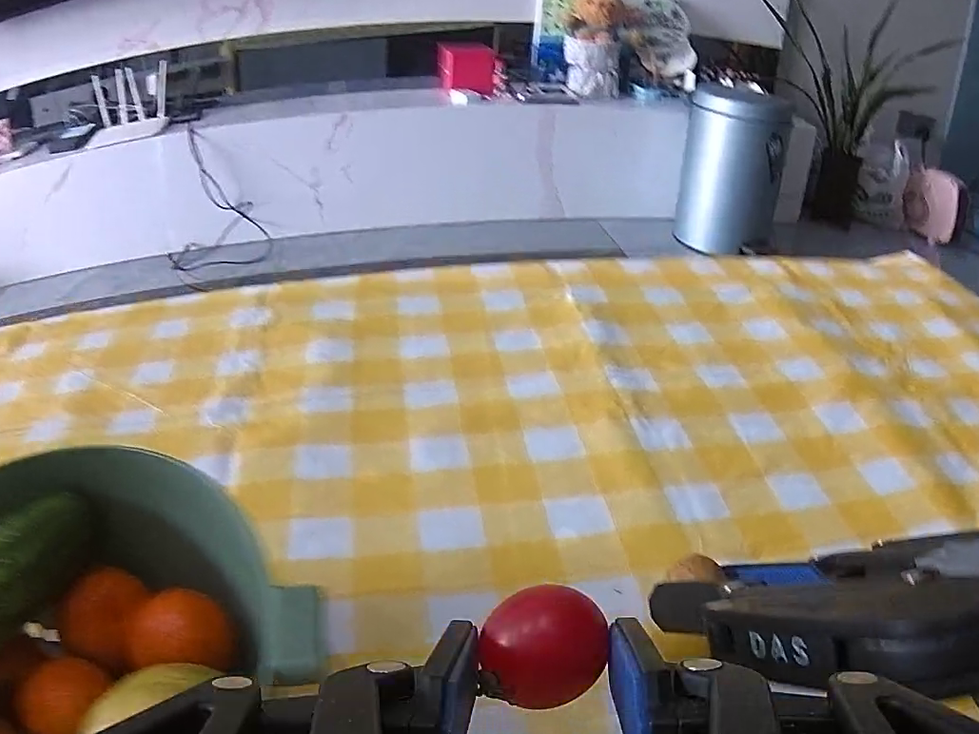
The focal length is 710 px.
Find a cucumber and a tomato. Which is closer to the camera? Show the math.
Cucumber: pixel (10, 572), depth ≈ 19.6 cm
Tomato: pixel (544, 646), depth ≈ 14.6 cm
Comparison: 14.6 < 19.6
Answer: tomato
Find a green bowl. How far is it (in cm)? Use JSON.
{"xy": [168, 525], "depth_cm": 25.0}
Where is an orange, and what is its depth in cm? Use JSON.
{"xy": [179, 628], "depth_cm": 22.5}
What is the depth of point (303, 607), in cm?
19.6
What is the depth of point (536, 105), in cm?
154.4
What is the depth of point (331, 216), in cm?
158.3
